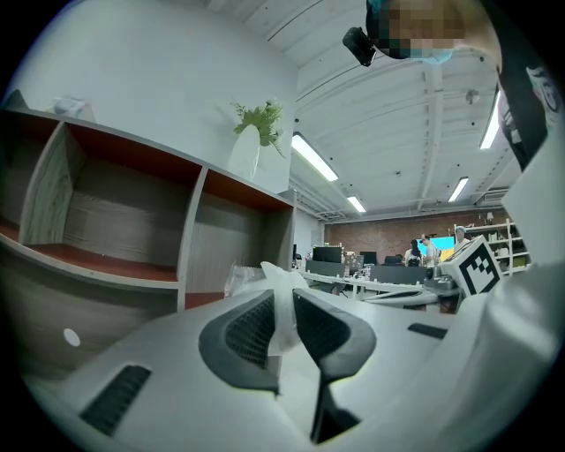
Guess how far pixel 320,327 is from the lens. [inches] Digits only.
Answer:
2.8
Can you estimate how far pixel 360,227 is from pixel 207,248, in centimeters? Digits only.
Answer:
501.3
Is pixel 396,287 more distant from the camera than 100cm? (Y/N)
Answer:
Y
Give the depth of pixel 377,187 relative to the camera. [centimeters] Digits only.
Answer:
283.1
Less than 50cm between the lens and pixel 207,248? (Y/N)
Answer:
Y
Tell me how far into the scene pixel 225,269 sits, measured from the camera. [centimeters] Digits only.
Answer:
34.3
